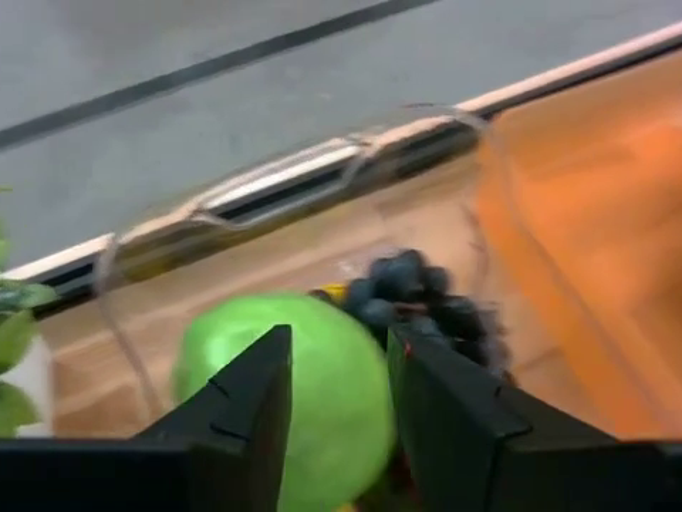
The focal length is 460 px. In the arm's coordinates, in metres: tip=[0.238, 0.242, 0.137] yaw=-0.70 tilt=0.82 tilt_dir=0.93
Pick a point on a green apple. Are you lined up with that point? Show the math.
Green apple: at (343, 421)
Spot straight below the gripper: (341, 374)
Gap right in the picture ≈ 0.000 m
Gap up in the picture ≈ -0.013 m
Picture right, in the arm's axes = (cos(yaw), sin(yaw)) = (cos(-0.70), sin(-0.70)) = (0.765, -0.644)
Picture up, in the arm's axes = (-sin(yaw), cos(yaw)) = (0.644, 0.765)
Move = gap right * picture right + gap up * picture up = 0.000 * (0.765, -0.644) + (-0.013) * (0.644, 0.765) = (-0.008, -0.010) m
New position = tip + move = (0.238, 0.242) + (-0.008, -0.010) = (0.230, 0.232) m
Length of the move = sqrt((-0.008)^2 + (-0.010)^2) = 0.013 m
Lined up (within 0.02 m)? 0.013 < 0.02, so yes
